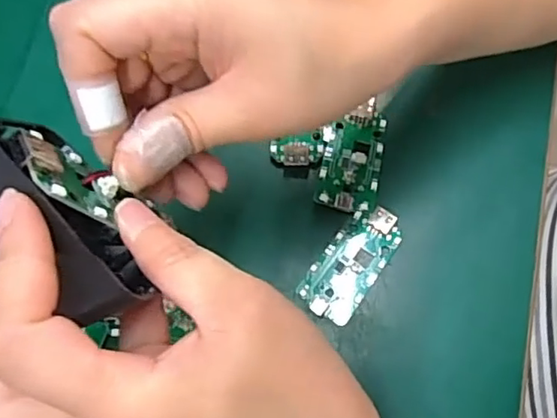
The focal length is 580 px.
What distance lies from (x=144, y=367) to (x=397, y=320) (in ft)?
0.55

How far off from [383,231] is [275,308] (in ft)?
0.45

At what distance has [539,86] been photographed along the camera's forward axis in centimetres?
31.5

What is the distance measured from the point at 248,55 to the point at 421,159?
0.15 metres

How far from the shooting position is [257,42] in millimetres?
192

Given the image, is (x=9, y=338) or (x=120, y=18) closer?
(x=9, y=338)

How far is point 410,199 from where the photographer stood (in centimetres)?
30.9

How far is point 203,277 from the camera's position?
180mm

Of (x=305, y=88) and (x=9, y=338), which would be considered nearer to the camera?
(x=9, y=338)

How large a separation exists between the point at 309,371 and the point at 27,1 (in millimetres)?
294

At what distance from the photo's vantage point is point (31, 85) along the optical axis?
35.8 centimetres

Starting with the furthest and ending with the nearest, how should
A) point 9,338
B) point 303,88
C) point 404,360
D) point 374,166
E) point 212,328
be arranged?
1. point 374,166
2. point 404,360
3. point 303,88
4. point 212,328
5. point 9,338

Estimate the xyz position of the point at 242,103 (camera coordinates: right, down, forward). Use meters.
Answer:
(-0.011, -0.035, 0.202)

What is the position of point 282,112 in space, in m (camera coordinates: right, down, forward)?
(0.003, -0.032, 0.204)

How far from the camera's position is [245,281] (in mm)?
181

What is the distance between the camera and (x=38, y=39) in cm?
36.1

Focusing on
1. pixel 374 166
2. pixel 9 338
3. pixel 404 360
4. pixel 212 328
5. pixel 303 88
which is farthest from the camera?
pixel 374 166

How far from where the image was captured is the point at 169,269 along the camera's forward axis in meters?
0.18

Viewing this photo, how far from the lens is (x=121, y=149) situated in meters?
0.20

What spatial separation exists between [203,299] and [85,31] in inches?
3.40

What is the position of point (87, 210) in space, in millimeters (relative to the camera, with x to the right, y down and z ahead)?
(-57, 1, 186)

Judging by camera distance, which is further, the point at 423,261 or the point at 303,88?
the point at 423,261
